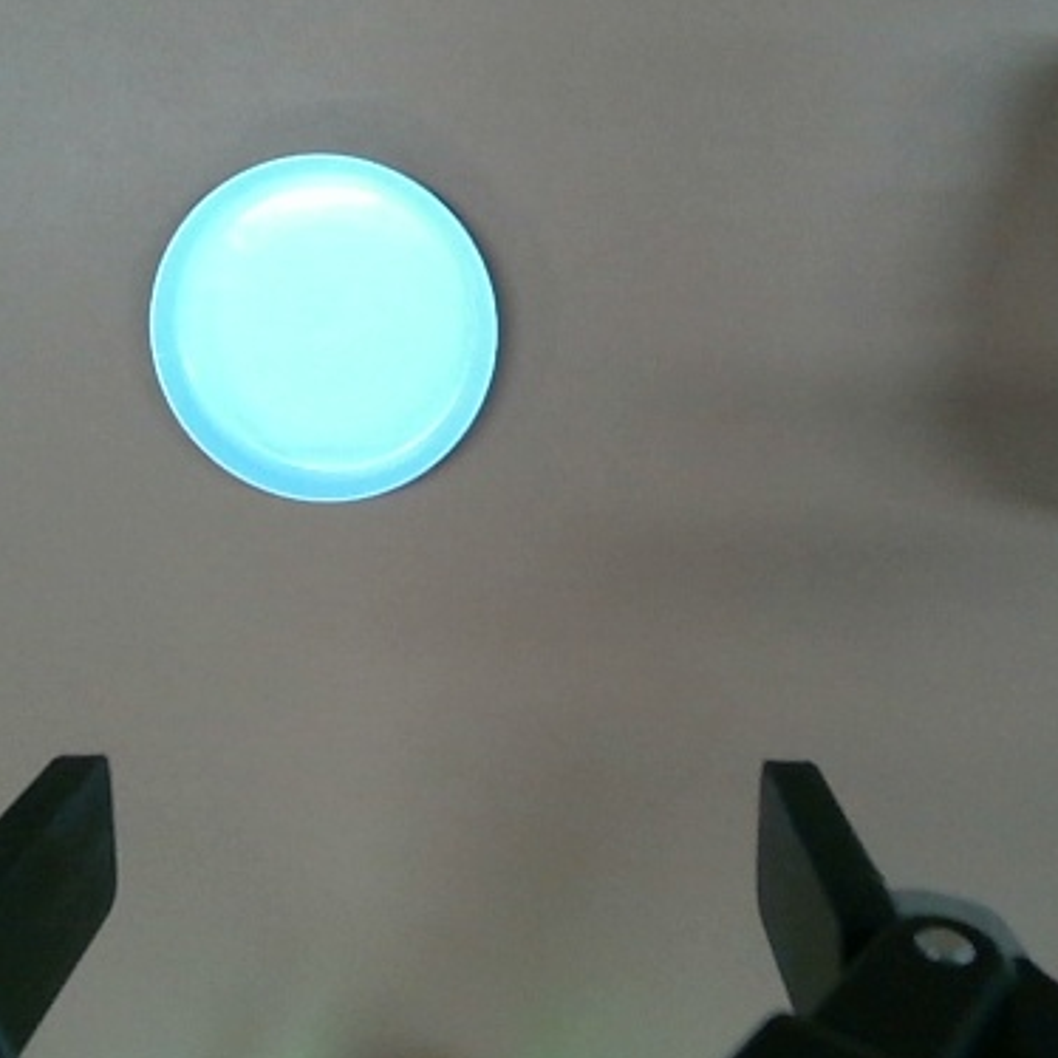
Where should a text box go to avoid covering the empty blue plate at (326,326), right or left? right
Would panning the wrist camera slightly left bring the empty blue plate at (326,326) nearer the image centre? yes
